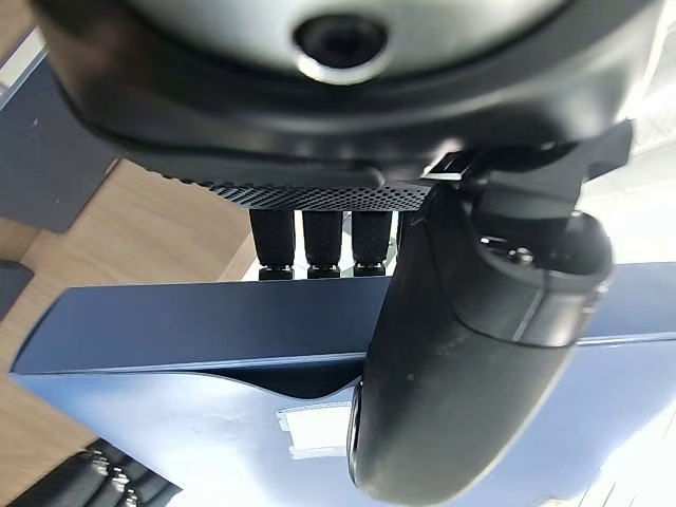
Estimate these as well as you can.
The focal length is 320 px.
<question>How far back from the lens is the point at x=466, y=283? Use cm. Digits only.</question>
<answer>6.3</answer>
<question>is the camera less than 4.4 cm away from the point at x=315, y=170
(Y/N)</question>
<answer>N</answer>
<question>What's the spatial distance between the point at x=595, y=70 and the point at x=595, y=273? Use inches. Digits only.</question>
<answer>1.3</answer>
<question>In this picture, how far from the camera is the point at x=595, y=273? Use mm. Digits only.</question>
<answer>59</answer>
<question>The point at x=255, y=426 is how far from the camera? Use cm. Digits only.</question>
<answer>13.5</answer>
